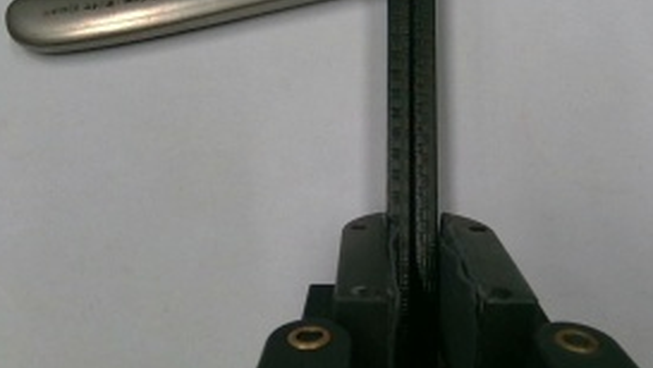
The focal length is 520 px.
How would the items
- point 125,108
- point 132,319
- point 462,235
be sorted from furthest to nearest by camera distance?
point 125,108 → point 132,319 → point 462,235

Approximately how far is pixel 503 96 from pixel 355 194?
46 millimetres

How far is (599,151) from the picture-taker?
120mm

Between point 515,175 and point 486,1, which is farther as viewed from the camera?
point 486,1

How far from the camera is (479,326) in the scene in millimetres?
66

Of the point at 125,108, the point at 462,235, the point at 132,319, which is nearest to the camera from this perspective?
the point at 462,235

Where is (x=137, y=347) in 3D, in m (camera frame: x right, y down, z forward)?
(-0.040, 0.035, 0.110)

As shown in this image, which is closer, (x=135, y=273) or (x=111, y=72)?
(x=135, y=273)

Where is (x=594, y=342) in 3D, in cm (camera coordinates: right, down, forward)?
(3.4, 2.0, 6.2)

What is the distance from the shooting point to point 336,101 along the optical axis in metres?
0.131

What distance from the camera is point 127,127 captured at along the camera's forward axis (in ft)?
0.435

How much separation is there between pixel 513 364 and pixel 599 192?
0.066 m

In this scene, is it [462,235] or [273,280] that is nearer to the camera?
[462,235]

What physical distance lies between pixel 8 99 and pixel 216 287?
0.076 meters

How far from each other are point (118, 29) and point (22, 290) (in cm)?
6.8

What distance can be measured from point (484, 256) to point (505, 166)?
4.8cm

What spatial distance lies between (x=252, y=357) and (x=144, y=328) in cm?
2.4

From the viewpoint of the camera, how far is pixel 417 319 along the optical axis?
0.085m

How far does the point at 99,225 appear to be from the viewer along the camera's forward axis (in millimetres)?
122

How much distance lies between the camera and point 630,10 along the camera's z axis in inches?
5.34

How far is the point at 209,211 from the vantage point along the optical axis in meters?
0.122

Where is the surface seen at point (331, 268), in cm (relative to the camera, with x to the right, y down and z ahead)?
(0.1, 1.9, 11.3)

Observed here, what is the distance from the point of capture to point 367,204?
11.1 centimetres
